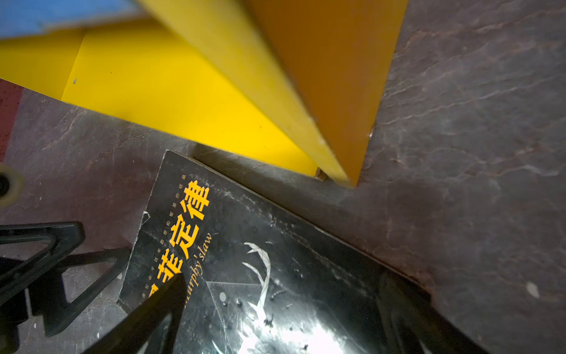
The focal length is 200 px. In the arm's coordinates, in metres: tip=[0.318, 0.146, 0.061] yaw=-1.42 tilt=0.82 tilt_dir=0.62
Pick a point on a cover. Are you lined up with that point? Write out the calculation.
Cover: pixel (276, 260)
Where the gripper would land if lowered vertically: (300, 271)
Offset right in the picture: about -0.016 m
Offset up in the picture: about 0.006 m
Picture right, in the arm's axes = (cos(yaw), sin(yaw)) = (cos(-1.42), sin(-1.42)) = (0.150, -0.989)
Picture up, in the arm's axes = (-sin(yaw), cos(yaw)) = (0.989, 0.150)
Move = offset right * picture right + offset up * picture up = -0.016 * (0.150, -0.989) + 0.006 * (0.989, 0.150) = (0.004, 0.017) m
Target = tip + move = (0.318, 0.146) + (0.004, 0.017) = (0.322, 0.163) m
Distance to move = sqrt(0.004^2 + 0.017^2) = 0.017 m
Lined up (within 0.02 m)? 0.017 < 0.02, so yes
